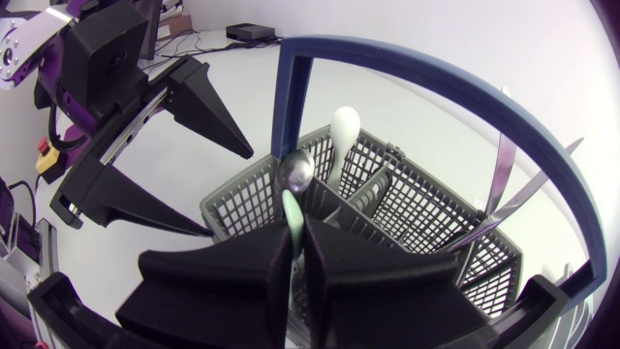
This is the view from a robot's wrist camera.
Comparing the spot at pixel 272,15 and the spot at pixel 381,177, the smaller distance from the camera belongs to the spot at pixel 381,177.
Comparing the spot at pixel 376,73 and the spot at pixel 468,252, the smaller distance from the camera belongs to the spot at pixel 468,252.
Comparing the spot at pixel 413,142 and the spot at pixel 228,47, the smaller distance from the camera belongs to the spot at pixel 413,142.
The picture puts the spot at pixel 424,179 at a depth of 167 millimeters.
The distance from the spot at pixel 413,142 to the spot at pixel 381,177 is 250 millimeters.
